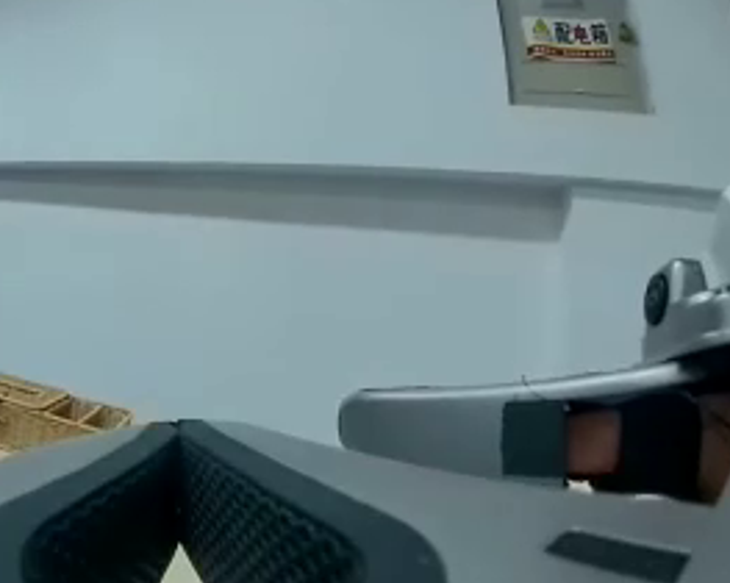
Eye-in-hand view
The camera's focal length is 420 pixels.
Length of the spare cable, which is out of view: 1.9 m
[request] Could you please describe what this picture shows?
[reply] A robot gripper's dark, textured jaws are in the foreground, with another grey device held by a hand or strap at the right, a woven basket at the left, and a pale wall with a labelled electrical box behind them.
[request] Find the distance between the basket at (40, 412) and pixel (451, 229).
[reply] 4.0 ft
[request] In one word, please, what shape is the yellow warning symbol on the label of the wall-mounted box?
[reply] Triangle
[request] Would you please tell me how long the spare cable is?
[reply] The spare cable is 1.9 m long.
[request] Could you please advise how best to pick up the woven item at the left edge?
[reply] Grip its rim gently.
